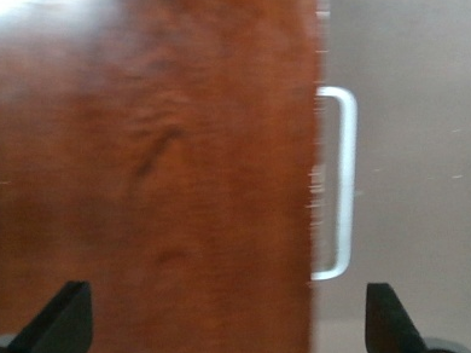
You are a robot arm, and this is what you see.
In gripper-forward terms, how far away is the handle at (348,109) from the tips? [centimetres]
37.5
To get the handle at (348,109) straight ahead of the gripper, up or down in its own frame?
up
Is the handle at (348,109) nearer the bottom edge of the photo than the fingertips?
no
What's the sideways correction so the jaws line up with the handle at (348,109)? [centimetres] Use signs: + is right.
+11.3
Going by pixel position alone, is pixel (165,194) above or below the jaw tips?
above
